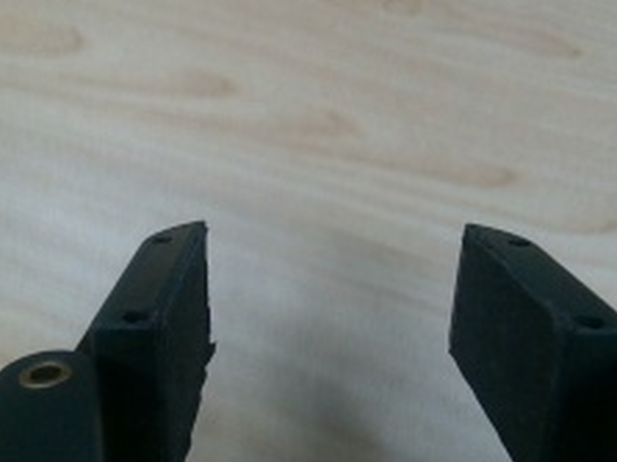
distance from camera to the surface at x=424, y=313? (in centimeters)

The range from the camera to the surface at x=424, y=313 is 14.7 cm.

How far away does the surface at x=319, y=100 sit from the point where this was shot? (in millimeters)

The z-distance from the camera to the surface at x=319, y=100 is 178 mm.

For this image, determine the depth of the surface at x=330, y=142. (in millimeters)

Looking through the camera, the surface at x=330, y=142 is about 171 mm away.

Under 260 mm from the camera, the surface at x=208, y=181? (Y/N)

Y

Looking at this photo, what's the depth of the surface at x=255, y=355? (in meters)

Along the camera's viewing axis, the surface at x=255, y=355 is 0.138 m out.

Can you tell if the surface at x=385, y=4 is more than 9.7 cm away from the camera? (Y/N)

Y

